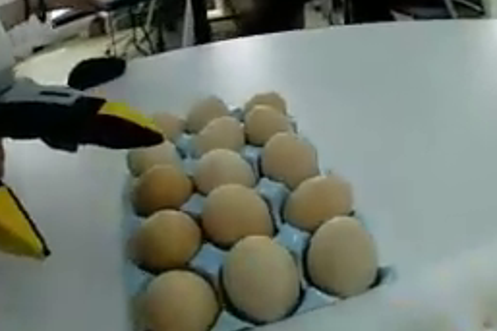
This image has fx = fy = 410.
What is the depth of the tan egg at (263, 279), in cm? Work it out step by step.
True span: about 4.0 cm
Endpoints: (223, 279), (300, 279)
Apparent span = 300 - 223 = 77 px
Distance = focal length * true span / apparent span = 410 * 4.0 / 77 = 21.3 cm
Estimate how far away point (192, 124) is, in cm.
34.1
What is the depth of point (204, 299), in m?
0.195
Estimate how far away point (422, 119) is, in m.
0.425
